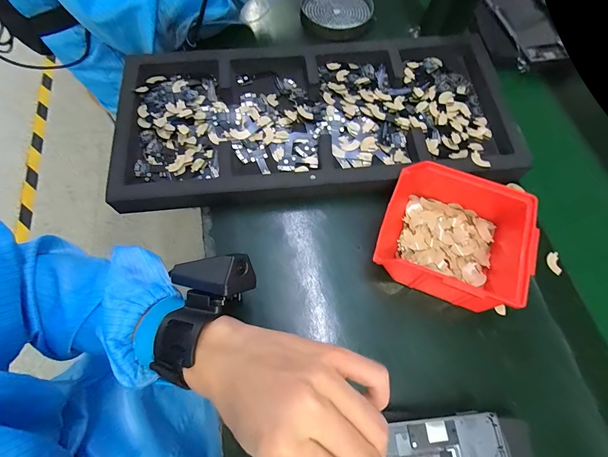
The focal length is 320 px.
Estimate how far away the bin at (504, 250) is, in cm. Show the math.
Endpoints: (382, 221), (535, 271)
True span ≈ 17.0 cm
Span in the image = √((535 - 382)² + (271 - 221)²) = 161 px
Distance = focal length · true span / span in the image = 320 · 17.0 / 161 = 33.8 cm
